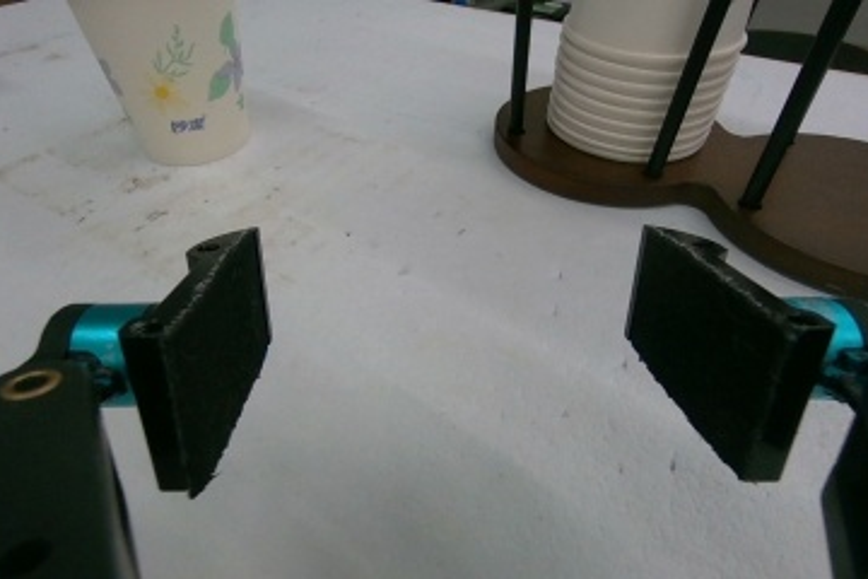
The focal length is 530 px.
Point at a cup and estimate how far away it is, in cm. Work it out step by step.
Location: (165, 42)
Edge pixels: (111, 84), (242, 70)
Size in the image = √((242 - 111)² + (84 - 70)²) = 132 px
Actual size ≈ 5.6 cm
Depth = focal length · actual size / size in the image = 530 · 5.6 / 132 = 22.5 cm
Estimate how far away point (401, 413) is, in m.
0.15
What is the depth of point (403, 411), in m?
0.15
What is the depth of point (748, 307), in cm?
7.8
